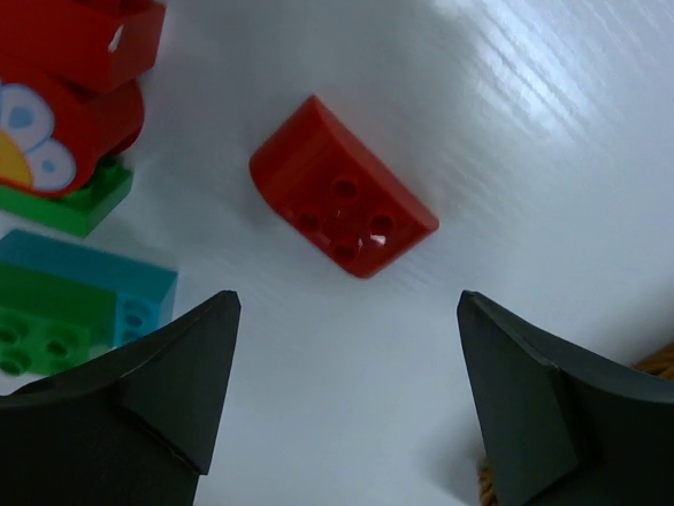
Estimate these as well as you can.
Operator: Please report the left/right offset of the teal-blue brick @ column 144, row 288 from the gripper.
Robot: 76 mm to the left to line up with the teal-blue brick @ column 144, row 288.
Operator: Would the gripper still be short of the teal-blue brick @ column 144, row 288 after advancing 30 mm in the direction it points? (Y/N)
Robot: N
